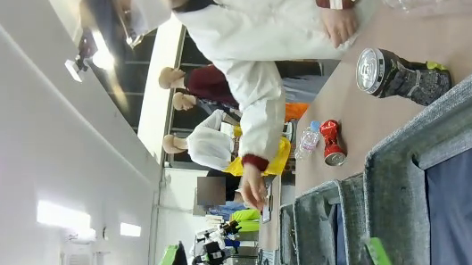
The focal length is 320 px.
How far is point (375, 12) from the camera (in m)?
0.616
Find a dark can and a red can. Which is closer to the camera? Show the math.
Dark can: pixel (385, 76), depth ≈ 35.4 cm
Red can: pixel (334, 154), depth ≈ 77.9 cm
Compare the depths: 35.4 < 77.9
Answer: dark can
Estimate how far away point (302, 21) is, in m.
0.726
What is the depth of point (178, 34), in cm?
554.3
